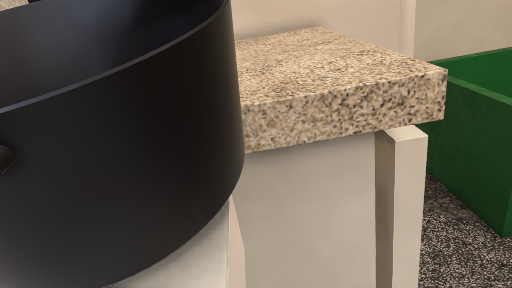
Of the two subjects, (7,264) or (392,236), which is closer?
(7,264)

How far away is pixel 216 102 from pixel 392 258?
20.49 inches

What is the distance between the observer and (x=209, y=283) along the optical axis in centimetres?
18.8

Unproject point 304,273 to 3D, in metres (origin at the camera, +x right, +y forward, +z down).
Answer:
(0.077, 0.505, 0.205)

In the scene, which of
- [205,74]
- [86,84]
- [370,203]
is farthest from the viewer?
[370,203]

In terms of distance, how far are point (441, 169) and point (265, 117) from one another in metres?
1.608

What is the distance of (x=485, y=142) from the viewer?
1.292 m

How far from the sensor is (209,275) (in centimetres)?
19.3

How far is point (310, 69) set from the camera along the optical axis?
0.452m

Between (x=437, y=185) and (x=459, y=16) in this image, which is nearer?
(x=437, y=185)

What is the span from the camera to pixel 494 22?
183.0 centimetres

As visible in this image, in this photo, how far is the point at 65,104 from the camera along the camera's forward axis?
0.123 m

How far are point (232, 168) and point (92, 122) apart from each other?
0.117 metres

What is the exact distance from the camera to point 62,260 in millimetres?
170

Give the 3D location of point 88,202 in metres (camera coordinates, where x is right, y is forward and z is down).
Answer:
(-0.080, 0.153, 0.028)

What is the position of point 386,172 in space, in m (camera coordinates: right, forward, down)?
(0.216, 0.529, 0.047)

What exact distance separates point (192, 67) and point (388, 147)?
0.420m

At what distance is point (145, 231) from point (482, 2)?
224.0cm

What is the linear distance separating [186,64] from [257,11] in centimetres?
78.3

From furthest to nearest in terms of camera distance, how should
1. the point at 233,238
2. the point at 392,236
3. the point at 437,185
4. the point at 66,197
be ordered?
the point at 437,185 > the point at 392,236 > the point at 233,238 > the point at 66,197

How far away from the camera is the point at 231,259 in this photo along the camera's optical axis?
0.214 metres

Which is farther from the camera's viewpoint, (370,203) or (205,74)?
(370,203)

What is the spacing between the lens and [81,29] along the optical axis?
329mm
